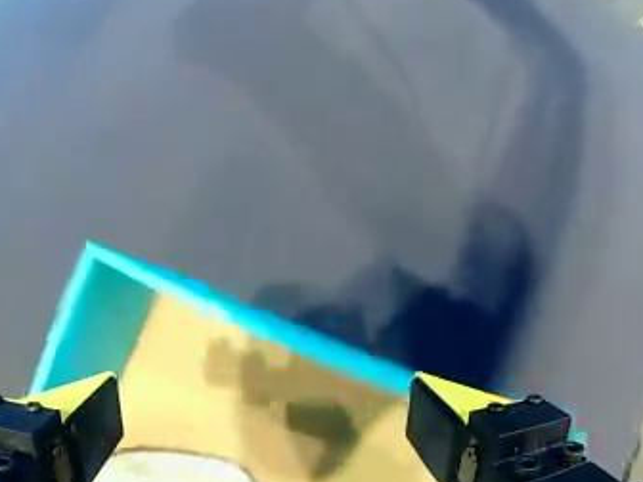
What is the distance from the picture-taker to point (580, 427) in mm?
347

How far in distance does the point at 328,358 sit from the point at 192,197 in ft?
0.77

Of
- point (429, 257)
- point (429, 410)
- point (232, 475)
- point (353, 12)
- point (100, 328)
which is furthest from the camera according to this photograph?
point (353, 12)

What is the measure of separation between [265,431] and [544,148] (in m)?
0.42

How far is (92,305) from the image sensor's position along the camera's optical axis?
0.25 metres

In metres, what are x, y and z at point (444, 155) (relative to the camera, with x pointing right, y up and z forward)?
(0.130, 0.087, 0.402)

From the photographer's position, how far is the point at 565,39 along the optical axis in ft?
1.46

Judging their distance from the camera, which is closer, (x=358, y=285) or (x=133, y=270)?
(x=133, y=270)

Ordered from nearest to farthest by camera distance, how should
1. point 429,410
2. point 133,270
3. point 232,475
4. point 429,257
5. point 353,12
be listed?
point 429,410 < point 133,270 < point 232,475 < point 429,257 < point 353,12

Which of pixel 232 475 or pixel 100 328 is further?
pixel 232 475

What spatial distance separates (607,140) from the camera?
0.41 meters

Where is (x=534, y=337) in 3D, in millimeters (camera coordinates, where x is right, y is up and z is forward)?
(221, -99, 366)

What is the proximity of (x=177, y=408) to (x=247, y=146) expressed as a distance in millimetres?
269

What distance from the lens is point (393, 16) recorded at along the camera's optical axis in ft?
1.44

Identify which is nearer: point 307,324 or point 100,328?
point 100,328

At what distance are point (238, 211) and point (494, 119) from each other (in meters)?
0.30

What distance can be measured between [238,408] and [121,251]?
194mm

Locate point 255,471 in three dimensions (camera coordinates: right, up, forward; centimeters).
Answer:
(-5.5, -21.6, 33.1)

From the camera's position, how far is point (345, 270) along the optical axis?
37.6 centimetres

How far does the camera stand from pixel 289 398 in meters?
0.35

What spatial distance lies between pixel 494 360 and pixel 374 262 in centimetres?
15.7

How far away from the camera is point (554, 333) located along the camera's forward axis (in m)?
0.37

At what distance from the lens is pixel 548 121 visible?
0.42 meters
